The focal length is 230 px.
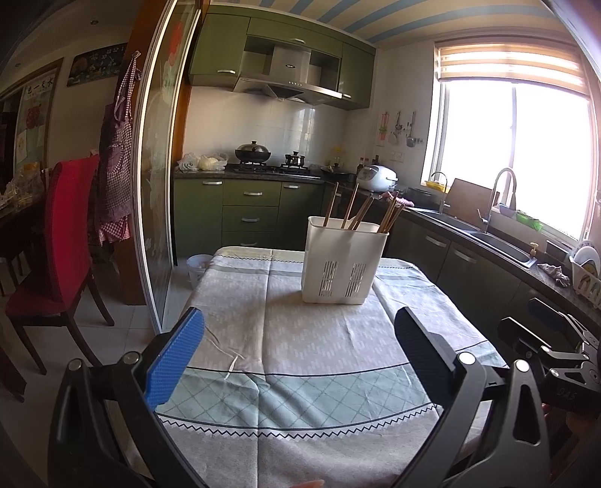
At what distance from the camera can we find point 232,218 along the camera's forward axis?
5.932 ft

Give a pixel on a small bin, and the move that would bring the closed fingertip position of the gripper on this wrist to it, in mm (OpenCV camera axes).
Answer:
[197,268], offset (-702, 121, 1359)

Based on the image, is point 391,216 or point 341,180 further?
point 341,180

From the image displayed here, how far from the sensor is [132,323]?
1.086m

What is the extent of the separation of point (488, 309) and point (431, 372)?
1.003m

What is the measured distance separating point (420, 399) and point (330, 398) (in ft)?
0.435

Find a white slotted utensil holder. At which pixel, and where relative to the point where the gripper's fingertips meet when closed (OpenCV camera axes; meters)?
[342, 263], offset (0.079, -0.003, 0.278)

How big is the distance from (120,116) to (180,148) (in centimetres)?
113.3

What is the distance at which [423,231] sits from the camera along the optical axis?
1.058 metres

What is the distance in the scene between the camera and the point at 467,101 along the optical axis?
46.39 inches

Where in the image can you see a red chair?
(56,255)

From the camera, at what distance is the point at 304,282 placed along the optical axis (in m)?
0.424

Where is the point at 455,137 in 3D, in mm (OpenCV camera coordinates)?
(1243, -858, 1368)

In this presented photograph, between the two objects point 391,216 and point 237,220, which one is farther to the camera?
point 237,220

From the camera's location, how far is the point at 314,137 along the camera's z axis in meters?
2.322

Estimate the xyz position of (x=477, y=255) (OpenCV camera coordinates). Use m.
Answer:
(0.760, 0.042, 0.767)

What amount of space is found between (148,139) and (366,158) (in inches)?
75.78

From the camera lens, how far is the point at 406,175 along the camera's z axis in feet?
5.796

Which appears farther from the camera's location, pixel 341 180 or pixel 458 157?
pixel 341 180

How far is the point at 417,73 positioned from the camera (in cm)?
143.1
